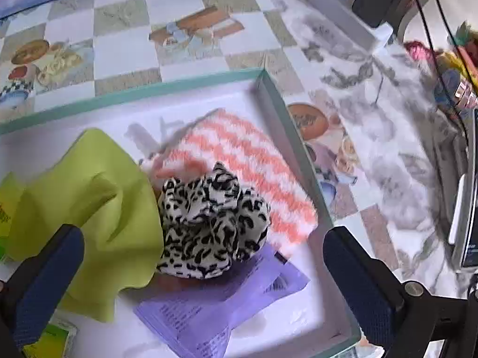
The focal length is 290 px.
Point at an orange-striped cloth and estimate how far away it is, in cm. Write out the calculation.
Position in the image: (243, 150)
Edges: (180, 137), (316, 218)
Size in the image = sqrt((316 - 180)**2 + (218 - 137)**2) = 158 px
Physical size ~ 11.5 cm
Depth = focal length * physical size / size in the image = 290 * 11.5 / 158 = 21.1 cm
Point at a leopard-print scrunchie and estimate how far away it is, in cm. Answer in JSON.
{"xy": [215, 224], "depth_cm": 15.1}
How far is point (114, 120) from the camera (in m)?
0.242
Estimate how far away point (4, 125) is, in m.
0.210
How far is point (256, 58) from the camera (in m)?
0.281
